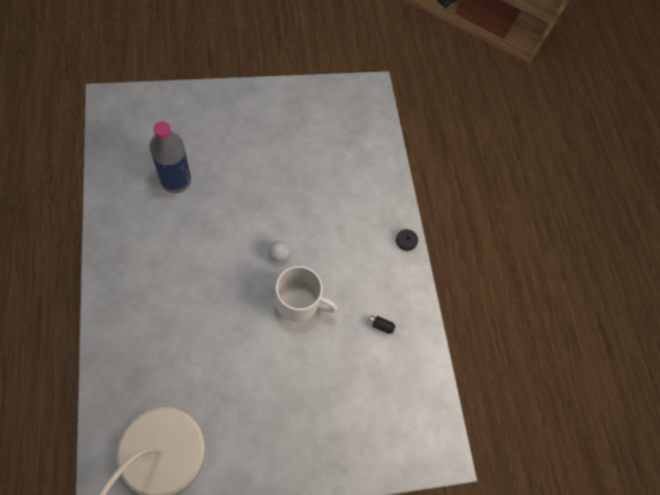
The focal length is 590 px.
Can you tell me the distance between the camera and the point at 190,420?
1037 mm

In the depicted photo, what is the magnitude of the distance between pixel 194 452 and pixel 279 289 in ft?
1.106

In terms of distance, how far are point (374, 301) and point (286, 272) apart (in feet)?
0.646

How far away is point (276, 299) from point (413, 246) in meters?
0.309

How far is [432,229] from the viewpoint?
223.7cm

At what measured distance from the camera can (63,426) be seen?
1.830 meters

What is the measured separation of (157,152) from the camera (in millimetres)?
1096

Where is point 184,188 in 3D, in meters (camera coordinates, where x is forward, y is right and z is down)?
(1.221, -0.304, -0.123)

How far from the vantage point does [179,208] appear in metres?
1.213

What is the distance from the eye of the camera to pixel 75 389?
1877mm

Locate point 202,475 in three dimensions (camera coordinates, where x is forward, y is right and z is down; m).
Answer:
(1.021, -0.222, 0.397)

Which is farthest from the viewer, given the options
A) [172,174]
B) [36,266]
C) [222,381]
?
[36,266]

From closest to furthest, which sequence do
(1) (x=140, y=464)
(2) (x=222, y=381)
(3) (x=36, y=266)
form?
(1) (x=140, y=464)
(2) (x=222, y=381)
(3) (x=36, y=266)

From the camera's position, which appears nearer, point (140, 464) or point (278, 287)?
point (140, 464)

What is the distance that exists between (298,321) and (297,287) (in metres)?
0.070

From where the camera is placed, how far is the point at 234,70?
2428mm

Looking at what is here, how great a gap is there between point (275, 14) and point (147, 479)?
211.4cm

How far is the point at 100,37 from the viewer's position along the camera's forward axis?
242.1 centimetres

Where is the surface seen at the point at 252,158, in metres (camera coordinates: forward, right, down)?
(1.277, -0.170, -0.194)

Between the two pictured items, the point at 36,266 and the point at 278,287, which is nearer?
the point at 278,287

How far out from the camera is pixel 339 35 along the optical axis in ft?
8.398

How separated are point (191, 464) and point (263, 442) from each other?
5.07 inches
